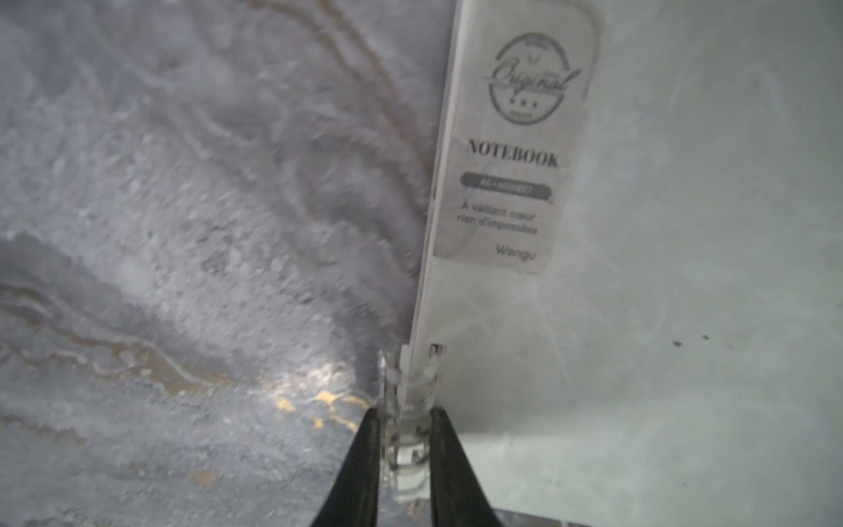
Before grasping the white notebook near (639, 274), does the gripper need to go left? no
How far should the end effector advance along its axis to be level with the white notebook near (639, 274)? 0.4 inches
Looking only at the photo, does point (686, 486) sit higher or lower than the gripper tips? lower
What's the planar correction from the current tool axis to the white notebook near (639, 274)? 2.5 inches to the right and 1.9 inches up
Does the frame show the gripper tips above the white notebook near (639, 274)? no
